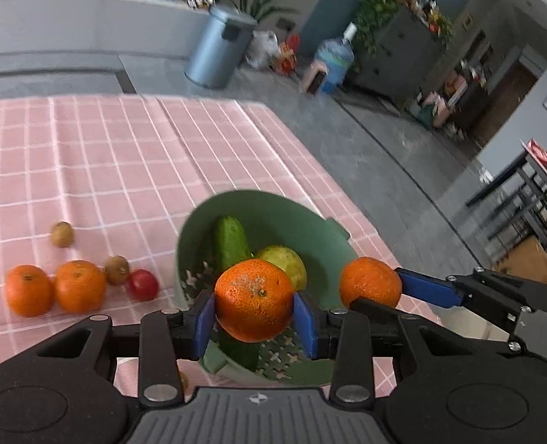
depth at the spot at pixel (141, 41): 138 cm.
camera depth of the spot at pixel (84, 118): 38 cm.
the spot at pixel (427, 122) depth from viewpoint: 339 cm.
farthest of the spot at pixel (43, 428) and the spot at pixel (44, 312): The spot at pixel (44, 312).
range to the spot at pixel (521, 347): 13 cm.
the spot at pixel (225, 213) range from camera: 31 cm.
